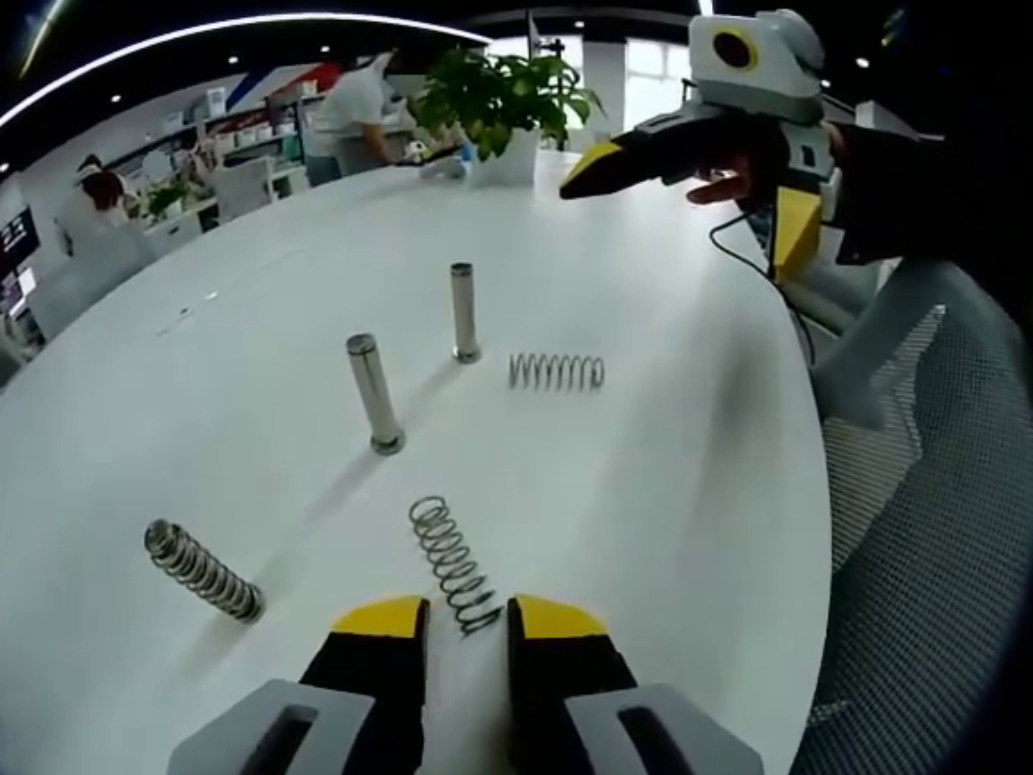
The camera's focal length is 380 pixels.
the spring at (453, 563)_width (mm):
17
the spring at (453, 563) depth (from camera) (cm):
13
